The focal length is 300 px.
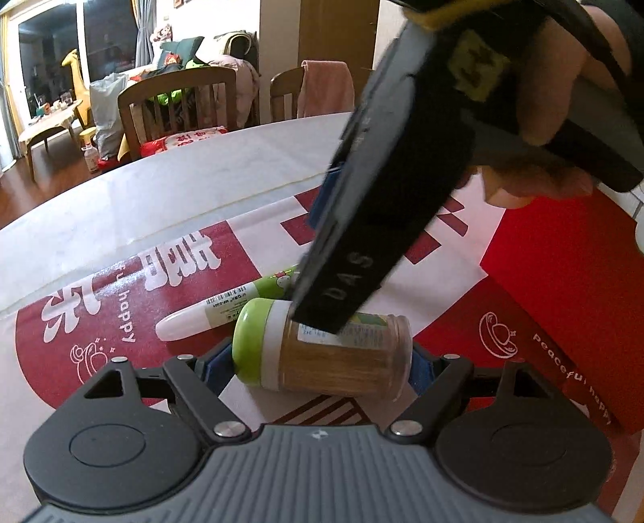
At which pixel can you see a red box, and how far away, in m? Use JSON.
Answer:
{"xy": [564, 290], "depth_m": 0.152}

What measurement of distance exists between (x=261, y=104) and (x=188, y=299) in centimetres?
196.4

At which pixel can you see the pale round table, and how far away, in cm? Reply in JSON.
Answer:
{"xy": [181, 181], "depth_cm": 29.6}

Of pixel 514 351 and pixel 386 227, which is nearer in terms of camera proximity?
pixel 386 227

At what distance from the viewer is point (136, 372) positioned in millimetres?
86

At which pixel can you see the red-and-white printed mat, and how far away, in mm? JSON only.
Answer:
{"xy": [121, 322], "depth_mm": 170}

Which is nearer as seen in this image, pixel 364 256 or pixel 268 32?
pixel 364 256

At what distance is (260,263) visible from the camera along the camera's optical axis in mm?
216

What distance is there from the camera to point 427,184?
0.06 meters

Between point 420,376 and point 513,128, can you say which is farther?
point 420,376

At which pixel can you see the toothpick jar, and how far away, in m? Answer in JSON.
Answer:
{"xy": [326, 350], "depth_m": 0.121}

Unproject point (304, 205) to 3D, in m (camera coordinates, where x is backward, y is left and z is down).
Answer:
(-0.266, 0.011, -0.056)

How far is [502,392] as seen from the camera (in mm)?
69

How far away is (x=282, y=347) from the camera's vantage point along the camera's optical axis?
0.12m

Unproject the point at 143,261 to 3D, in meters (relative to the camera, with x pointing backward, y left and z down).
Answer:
(-0.211, 0.137, -0.006)

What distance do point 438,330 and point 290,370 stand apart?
4.19 inches

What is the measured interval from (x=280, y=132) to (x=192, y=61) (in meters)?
1.57

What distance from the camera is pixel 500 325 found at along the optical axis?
0.18 meters

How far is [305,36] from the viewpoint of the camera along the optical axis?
1.59 metres

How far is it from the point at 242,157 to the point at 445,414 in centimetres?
34.4

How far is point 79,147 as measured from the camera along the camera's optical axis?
6.668 ft
